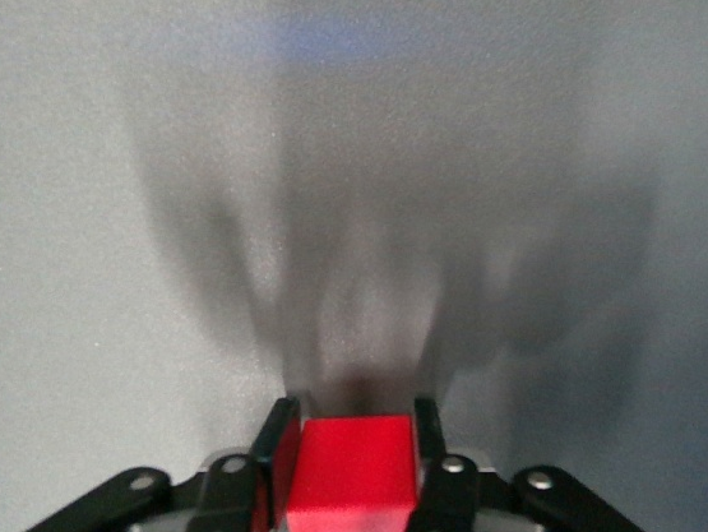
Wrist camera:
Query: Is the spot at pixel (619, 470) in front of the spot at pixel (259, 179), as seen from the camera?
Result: Nope
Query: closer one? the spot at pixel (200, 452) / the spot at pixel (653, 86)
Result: The spot at pixel (653, 86)
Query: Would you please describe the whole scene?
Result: A black two-fingered gripper at the bottom of the photo has a red block between its fingers. Behind it is a plain grey surface with soft, overlapping shadows and a faint bluish patch near the top.
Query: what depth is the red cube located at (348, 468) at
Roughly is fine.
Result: 5 inches
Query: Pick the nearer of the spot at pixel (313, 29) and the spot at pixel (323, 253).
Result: The spot at pixel (313, 29)
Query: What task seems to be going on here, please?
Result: Gripping or moving a red block.
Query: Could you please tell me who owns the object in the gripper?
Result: The photo can't show that.
